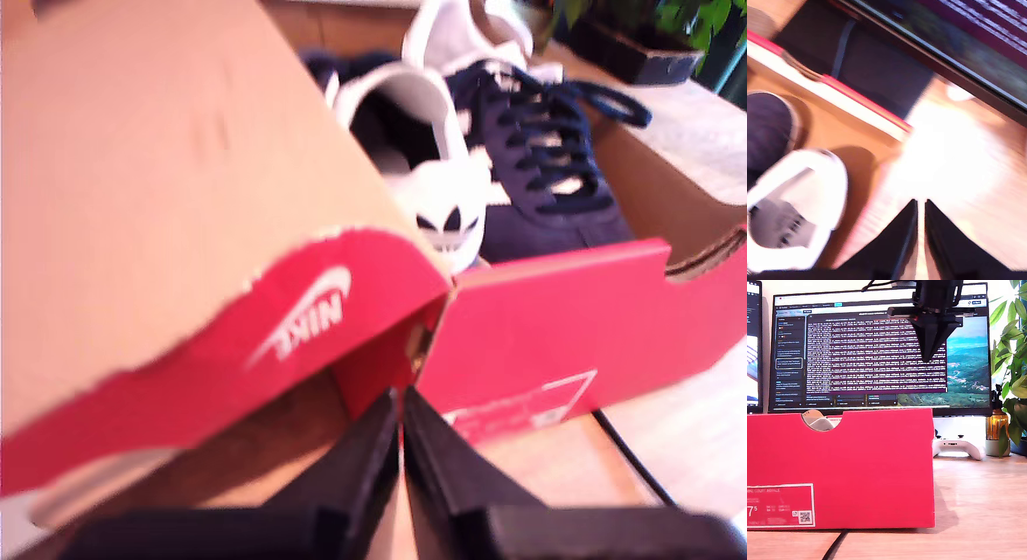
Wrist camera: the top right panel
Using depth, how far is the spot at pixel [967, 169] from the spot at pixel [994, 152] in mm? Number only.
42
Using depth, how far is the spot at pixel [976, 172] from the spot at pixel [1022, 114] in mm? Number only.
128
Using depth, how far is the spot at pixel [958, 265] from the spot at pixel [754, 36] in mm? Number only.
245
How far away does the spot at pixel [994, 152] sit from the point where this was shot in mm? Number only.
364
Which of the spot at pixel [967, 169] and the spot at pixel [1022, 114] is the camera farther from?
spot at pixel [967, 169]
I need to know if the spot at pixel [958, 265] is closer than 30 mm to the camera. Return a boolean.
False
